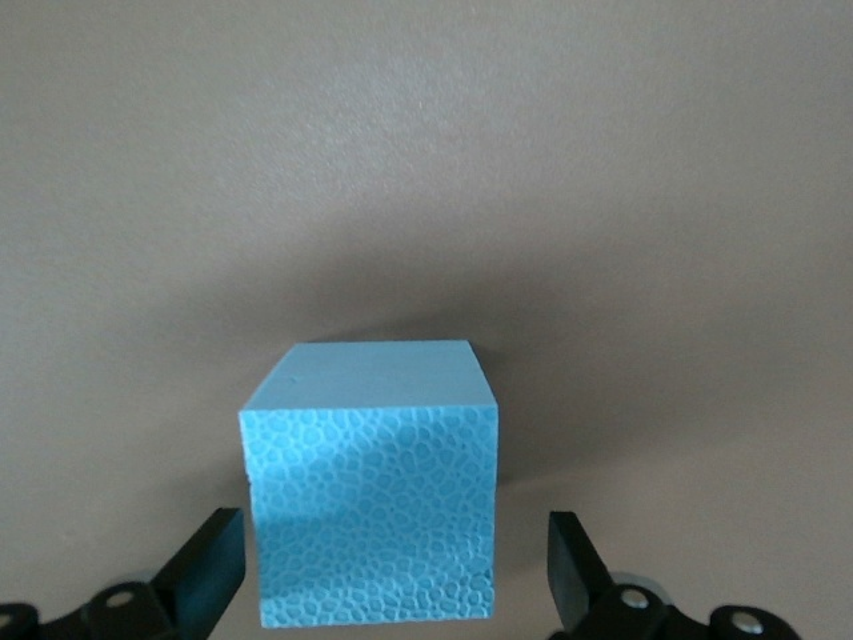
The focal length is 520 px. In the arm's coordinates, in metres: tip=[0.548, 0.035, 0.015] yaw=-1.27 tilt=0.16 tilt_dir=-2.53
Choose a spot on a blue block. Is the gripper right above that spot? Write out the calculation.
Blue block: at (371, 514)
Where the gripper would land: (398, 521)
Offset right in the image ≈ -0.005 m
Offset up in the image ≈ 0.028 m
Image right, in the arm's axes = (cos(yaw), sin(yaw)) = (cos(-1.27), sin(-1.27)) = (0.296, -0.955)
Image up, in the arm's axes = (-sin(yaw), cos(yaw)) = (0.955, 0.296)
Move = offset right * image right + offset up * image up = -0.005 * (0.296, -0.955) + 0.028 * (0.955, 0.296) = (0.025, 0.013) m
Target = tip + move = (0.548, 0.035) + (0.025, 0.013) = (0.573, 0.048) m
Distance to move = sqrt(0.025^2 + 0.013^2) = 0.028 m
Lined up (within 0.02 m)? 0.028 >= 0.02, so no
